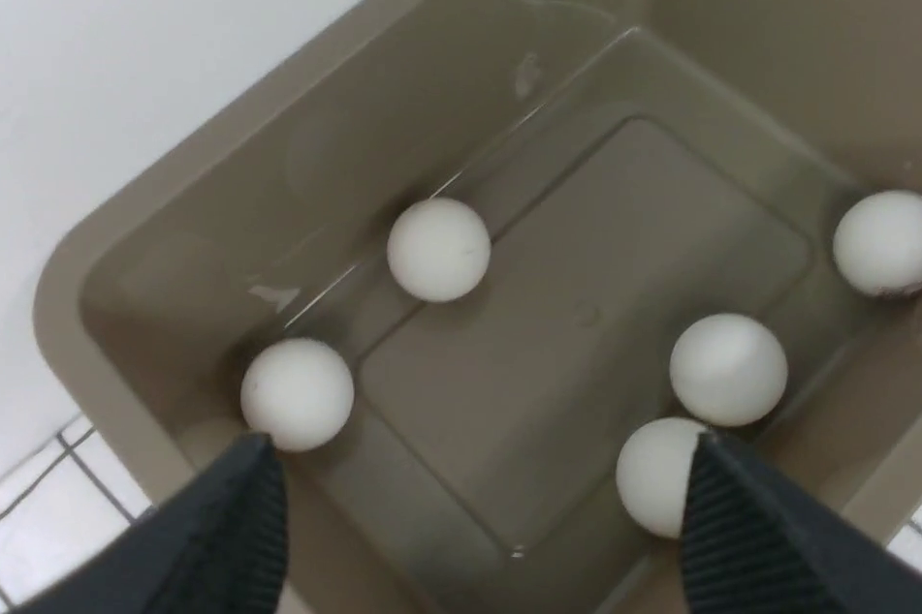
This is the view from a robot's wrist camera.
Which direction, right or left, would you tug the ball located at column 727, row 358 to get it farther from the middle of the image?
Right

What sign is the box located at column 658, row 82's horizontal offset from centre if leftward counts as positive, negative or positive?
Negative

